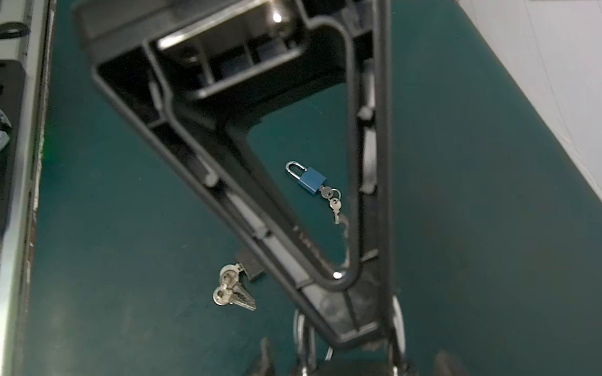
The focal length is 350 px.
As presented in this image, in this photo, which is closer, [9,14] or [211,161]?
[211,161]

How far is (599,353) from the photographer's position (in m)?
0.370

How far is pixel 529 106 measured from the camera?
58.8 cm

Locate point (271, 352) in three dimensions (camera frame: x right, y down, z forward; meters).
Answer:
(-0.022, 0.135, 0.325)

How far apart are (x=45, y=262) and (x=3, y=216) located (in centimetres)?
5.4

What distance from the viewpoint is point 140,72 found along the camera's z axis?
77mm

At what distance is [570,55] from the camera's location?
525 millimetres

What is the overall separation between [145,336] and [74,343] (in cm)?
5.0

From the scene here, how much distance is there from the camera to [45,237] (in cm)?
35.2

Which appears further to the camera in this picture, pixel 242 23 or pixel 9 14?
pixel 9 14

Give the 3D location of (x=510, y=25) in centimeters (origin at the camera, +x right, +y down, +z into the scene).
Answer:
(41.1, -29.9, 62.8)

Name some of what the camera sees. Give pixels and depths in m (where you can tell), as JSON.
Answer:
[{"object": "silver shackle", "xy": [400, 338]}, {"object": "small blue padlock", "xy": [312, 180], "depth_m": 0.415}]

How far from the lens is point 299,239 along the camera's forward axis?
86 millimetres

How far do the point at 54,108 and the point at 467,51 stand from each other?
25.47 inches

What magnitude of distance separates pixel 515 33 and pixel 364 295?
0.736m

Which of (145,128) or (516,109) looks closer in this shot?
(145,128)

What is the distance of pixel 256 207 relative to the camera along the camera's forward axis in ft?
0.267

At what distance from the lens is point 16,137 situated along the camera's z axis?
0.392 meters
